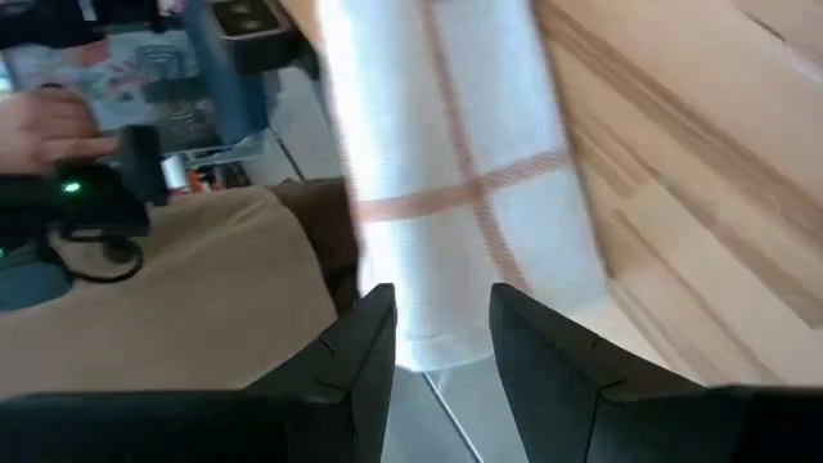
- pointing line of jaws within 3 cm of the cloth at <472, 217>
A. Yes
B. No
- A.
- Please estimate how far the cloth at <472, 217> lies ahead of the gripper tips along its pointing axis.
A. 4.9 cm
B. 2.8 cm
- A.
